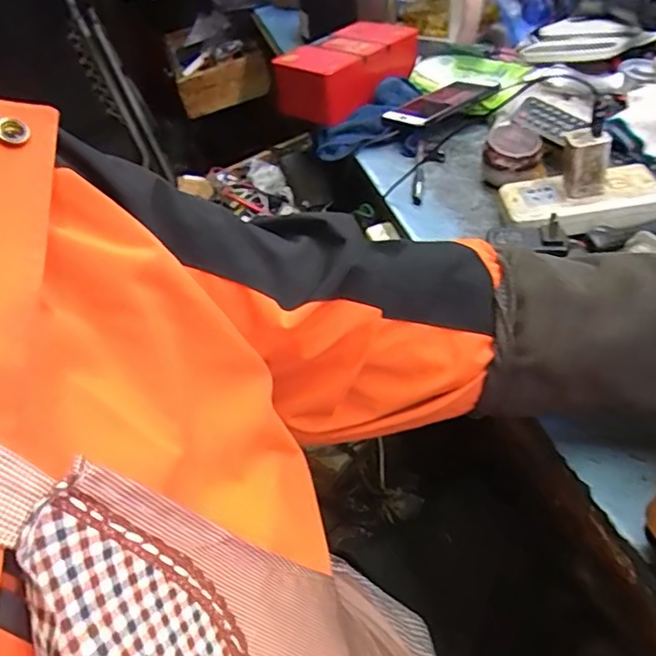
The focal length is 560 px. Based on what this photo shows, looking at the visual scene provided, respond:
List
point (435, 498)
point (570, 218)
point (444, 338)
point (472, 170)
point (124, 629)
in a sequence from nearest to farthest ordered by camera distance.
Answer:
point (124, 629), point (444, 338), point (570, 218), point (472, 170), point (435, 498)

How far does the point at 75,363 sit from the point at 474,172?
62.8 centimetres

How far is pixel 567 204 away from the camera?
0.575 meters

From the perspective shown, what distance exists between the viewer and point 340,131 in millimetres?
810

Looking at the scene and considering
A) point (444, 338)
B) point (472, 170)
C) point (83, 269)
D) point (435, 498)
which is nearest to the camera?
point (83, 269)

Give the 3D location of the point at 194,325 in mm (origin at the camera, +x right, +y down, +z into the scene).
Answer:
(-57, -1, 240)

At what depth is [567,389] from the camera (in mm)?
344

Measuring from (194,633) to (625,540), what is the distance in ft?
0.966

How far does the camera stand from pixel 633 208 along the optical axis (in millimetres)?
567

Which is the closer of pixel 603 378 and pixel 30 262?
pixel 30 262

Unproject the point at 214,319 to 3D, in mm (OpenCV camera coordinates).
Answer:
(-51, -4, 251)

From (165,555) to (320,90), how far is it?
2.365 ft

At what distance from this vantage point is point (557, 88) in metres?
0.731

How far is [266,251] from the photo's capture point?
0.920ft

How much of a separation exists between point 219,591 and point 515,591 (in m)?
1.053

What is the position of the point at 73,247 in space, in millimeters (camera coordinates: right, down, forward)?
(-91, -29, 200)

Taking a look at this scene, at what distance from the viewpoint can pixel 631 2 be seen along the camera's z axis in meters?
0.825

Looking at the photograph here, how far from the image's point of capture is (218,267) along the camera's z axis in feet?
0.835

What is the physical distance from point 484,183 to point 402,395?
43.7 cm

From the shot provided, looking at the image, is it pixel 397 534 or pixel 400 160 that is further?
pixel 397 534

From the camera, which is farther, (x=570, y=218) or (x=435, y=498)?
(x=435, y=498)

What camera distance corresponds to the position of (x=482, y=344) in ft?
1.098

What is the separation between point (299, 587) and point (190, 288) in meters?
0.135
